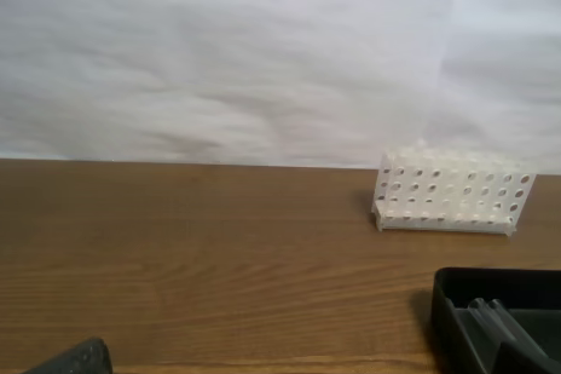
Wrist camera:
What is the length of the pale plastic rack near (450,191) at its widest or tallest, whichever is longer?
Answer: ~19.0 cm
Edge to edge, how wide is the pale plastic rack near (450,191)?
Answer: ~10.0 cm
